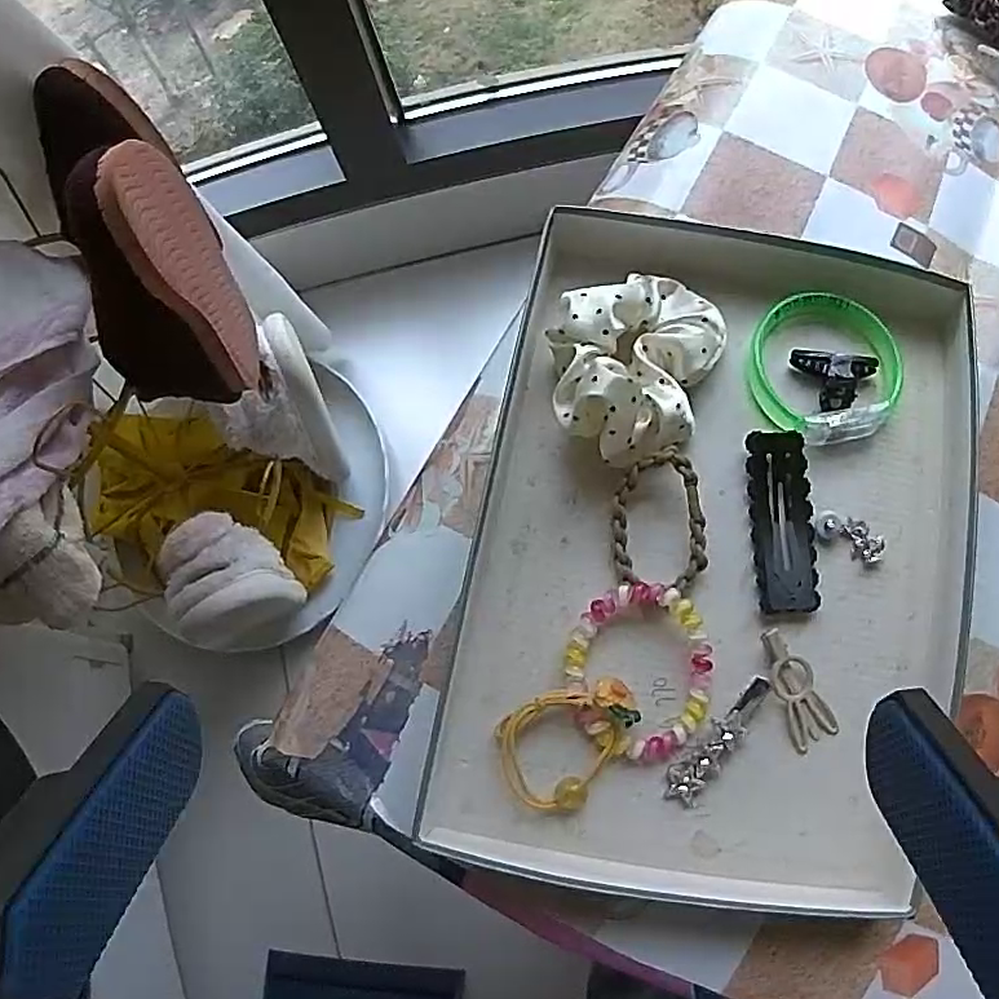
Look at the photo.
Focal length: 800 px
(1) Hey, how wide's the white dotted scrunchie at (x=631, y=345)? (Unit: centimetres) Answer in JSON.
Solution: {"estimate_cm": 6.7}
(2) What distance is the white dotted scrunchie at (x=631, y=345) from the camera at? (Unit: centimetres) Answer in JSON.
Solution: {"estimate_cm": 35.2}
